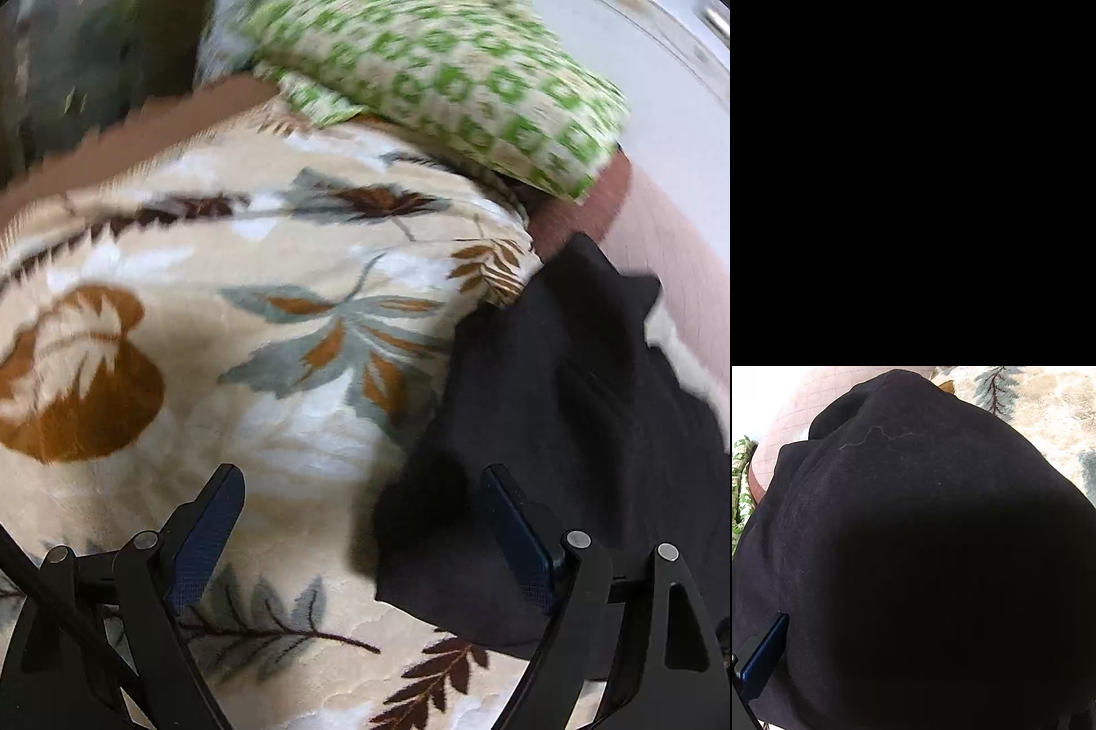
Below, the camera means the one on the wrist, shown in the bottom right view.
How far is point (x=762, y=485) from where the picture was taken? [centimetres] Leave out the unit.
41.0

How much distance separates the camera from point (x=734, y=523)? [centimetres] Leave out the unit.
37.4

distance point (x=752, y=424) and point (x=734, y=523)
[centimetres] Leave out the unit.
40.4

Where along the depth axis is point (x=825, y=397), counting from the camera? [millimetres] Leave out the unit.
307

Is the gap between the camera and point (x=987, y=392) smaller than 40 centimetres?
yes

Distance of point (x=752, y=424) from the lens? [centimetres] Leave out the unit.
46.0

